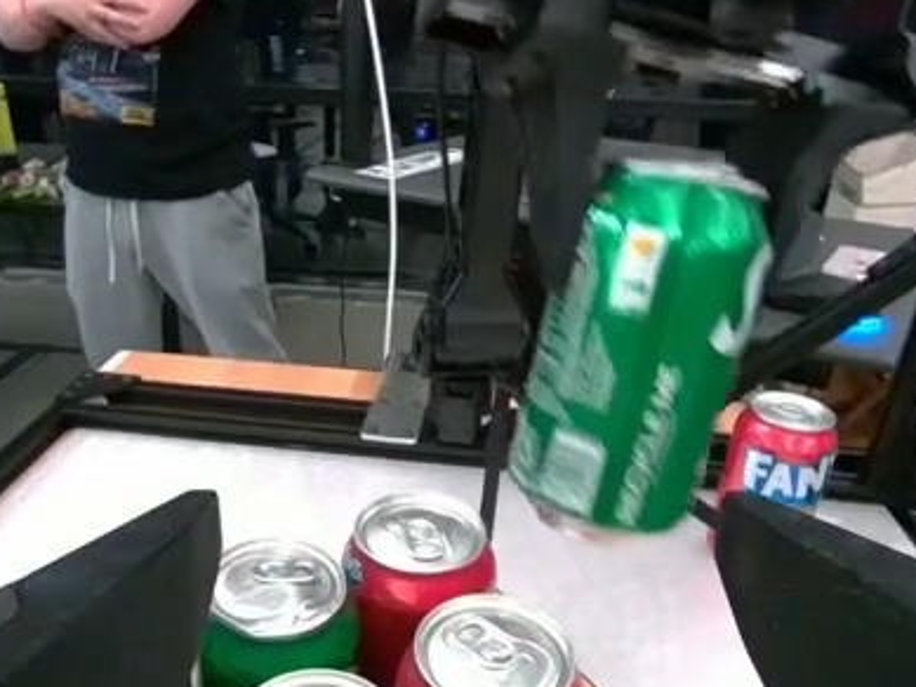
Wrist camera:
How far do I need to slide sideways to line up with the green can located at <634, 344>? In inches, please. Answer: right by 2.5 in
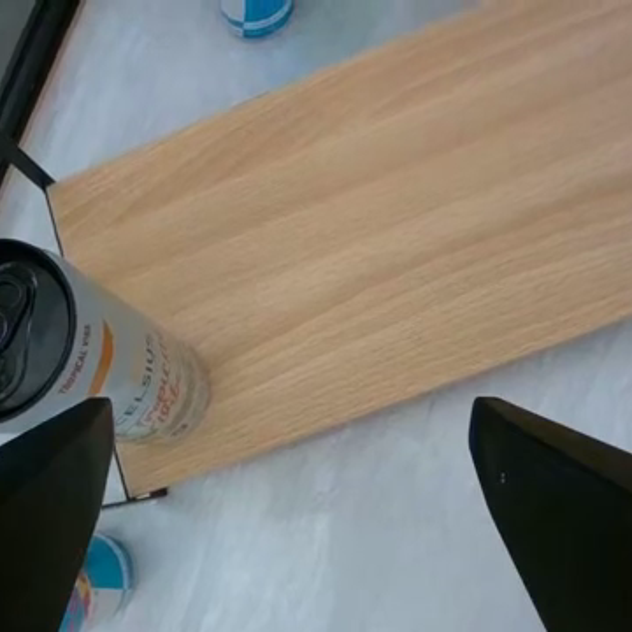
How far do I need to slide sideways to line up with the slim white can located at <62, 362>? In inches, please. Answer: left by 2.3 in
